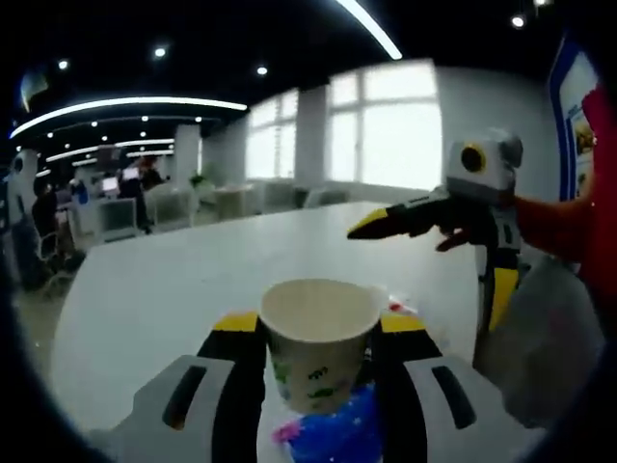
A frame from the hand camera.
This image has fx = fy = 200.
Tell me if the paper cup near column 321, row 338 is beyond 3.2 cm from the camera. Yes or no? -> yes
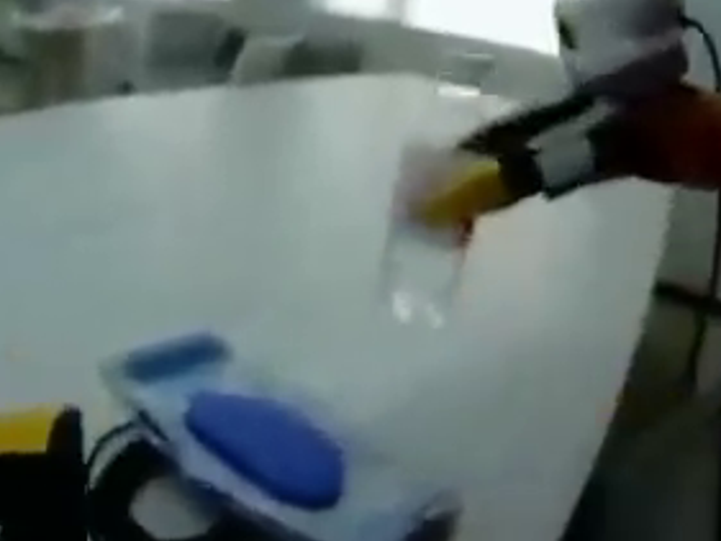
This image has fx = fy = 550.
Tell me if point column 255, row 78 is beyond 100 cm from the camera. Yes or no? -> yes
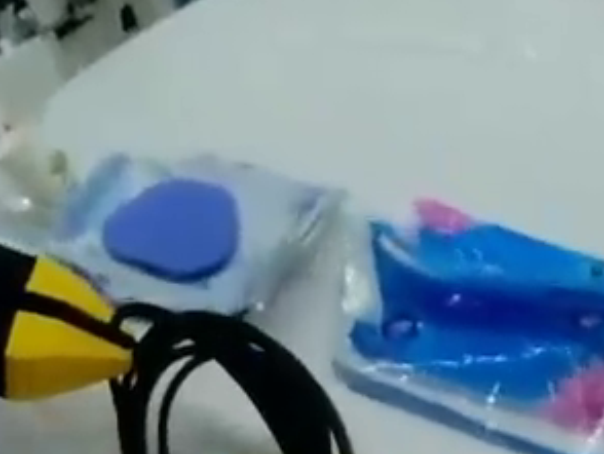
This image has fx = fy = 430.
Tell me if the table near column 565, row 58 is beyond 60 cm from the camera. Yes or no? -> no
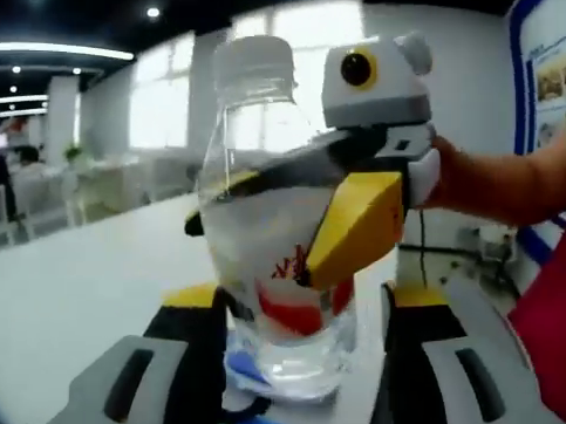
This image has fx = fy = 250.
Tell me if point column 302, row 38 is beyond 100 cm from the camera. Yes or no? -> yes
